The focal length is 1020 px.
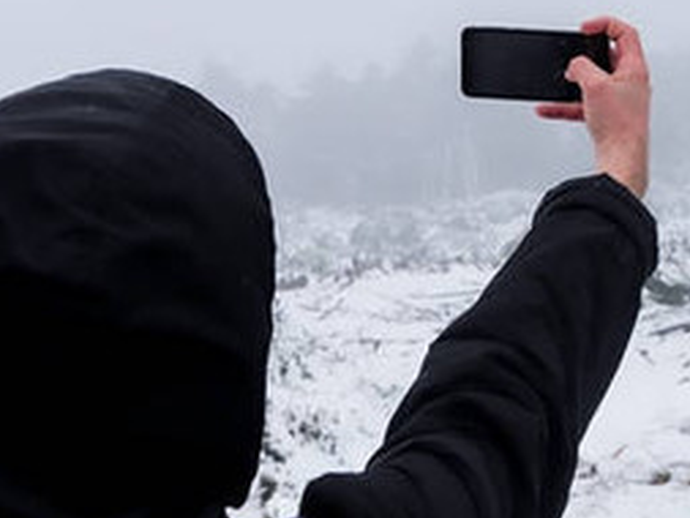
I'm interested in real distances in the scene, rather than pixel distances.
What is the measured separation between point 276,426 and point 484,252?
17304 mm

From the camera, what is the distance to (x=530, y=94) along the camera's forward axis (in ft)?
5.98

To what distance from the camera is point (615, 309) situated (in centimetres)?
139

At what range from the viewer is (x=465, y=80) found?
6.16 ft

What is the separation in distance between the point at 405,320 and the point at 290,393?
6.03 meters

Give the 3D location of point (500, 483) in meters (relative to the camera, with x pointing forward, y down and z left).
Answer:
(1.16, 0.25, -0.18)

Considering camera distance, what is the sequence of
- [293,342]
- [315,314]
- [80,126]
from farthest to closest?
[315,314] → [293,342] → [80,126]

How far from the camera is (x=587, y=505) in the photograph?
19.3ft

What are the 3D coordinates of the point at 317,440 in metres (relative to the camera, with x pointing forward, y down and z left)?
(7.81, 1.34, 0.19)

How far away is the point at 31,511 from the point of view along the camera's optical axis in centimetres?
85

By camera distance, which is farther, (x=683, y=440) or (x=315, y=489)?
(x=683, y=440)

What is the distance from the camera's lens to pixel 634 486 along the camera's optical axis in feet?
19.9

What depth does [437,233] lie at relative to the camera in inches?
1226

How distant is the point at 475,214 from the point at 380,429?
2538 centimetres

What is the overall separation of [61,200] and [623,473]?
19.8 feet

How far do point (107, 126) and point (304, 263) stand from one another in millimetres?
25039

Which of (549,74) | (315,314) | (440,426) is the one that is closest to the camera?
(440,426)

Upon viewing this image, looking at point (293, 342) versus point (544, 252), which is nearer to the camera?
point (544, 252)

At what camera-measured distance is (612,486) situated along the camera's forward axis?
6.13 meters

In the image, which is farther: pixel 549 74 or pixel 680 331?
pixel 680 331

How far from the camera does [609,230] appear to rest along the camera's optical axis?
55.5 inches

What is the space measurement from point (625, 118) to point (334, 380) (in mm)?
7929

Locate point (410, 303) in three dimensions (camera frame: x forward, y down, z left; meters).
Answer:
(15.69, 0.68, -1.02)
